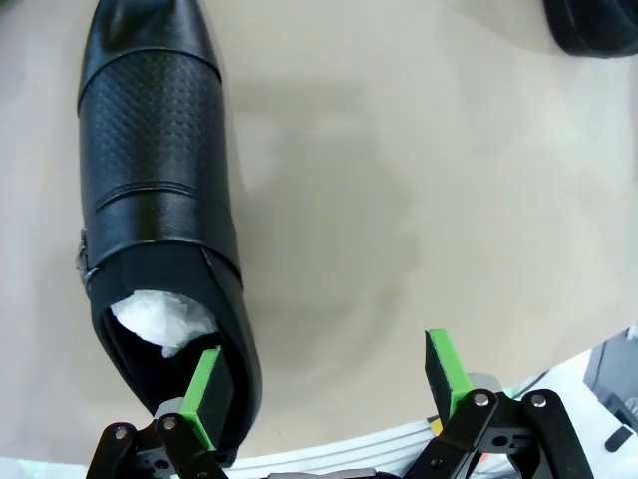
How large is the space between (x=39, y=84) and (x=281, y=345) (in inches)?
9.74

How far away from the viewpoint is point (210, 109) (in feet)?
0.517

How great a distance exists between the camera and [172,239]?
0.428ft

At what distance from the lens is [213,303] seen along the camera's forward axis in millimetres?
135

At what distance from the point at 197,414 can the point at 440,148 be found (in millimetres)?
209

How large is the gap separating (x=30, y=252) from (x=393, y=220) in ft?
0.837

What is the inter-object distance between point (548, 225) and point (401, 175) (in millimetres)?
146

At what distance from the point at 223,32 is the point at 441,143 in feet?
0.506

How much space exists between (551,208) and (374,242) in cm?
16.0

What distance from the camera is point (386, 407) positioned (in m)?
0.287

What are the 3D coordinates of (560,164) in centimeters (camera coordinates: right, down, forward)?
(19.7, -6.6, 24.7)

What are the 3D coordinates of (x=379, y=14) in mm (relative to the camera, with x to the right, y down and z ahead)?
(37, -144, 193)

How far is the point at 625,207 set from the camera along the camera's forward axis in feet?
0.909

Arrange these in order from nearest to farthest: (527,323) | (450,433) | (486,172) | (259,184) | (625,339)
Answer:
(450,433) → (259,184) → (486,172) → (527,323) → (625,339)

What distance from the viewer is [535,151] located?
9.42 inches

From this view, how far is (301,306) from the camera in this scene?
24.3cm

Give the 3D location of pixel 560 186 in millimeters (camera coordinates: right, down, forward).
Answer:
(200, -49, 253)

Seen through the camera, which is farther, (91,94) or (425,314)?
(425,314)

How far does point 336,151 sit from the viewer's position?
0.215 m

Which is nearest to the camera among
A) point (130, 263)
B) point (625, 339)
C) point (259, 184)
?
point (130, 263)

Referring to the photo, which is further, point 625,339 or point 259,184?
point 625,339

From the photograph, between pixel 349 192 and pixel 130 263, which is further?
pixel 349 192

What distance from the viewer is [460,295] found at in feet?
0.866
